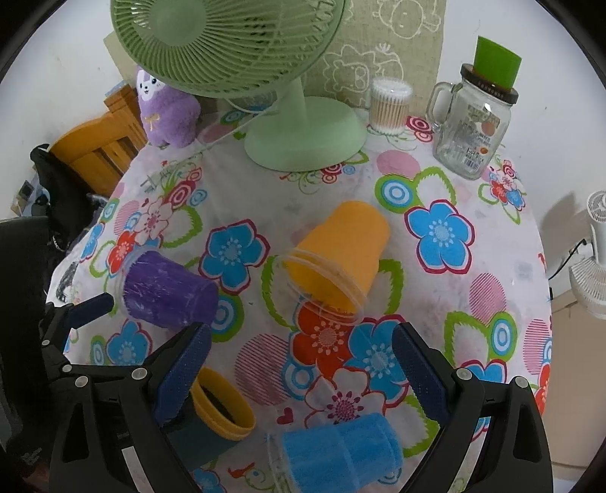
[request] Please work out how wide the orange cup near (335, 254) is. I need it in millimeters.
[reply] 56 millimeters
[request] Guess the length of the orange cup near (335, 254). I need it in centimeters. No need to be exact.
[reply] 9 centimeters
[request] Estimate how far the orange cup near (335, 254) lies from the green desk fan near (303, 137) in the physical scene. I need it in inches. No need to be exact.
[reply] 8 inches
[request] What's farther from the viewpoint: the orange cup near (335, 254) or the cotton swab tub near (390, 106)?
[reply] The cotton swab tub
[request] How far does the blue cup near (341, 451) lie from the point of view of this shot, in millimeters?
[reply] 106 millimeters
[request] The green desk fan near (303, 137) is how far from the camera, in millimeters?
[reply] 271 millimeters
